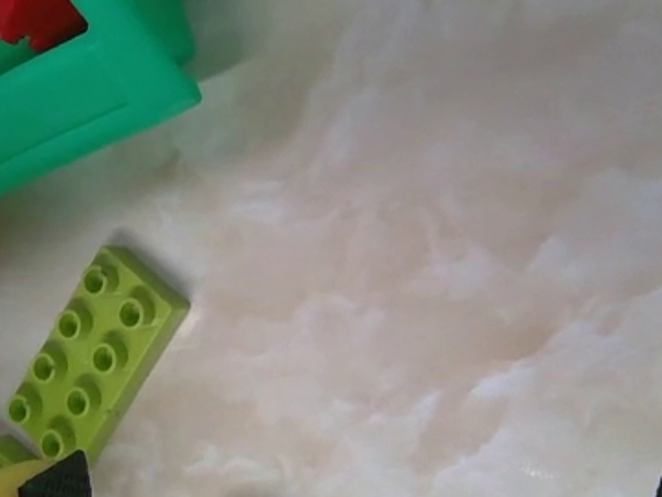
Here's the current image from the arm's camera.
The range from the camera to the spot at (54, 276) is 24 cm.
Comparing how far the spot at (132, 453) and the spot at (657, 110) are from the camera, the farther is the spot at (132, 453).
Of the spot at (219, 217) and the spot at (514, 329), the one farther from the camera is the spot at (219, 217).
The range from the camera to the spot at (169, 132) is 22 cm.
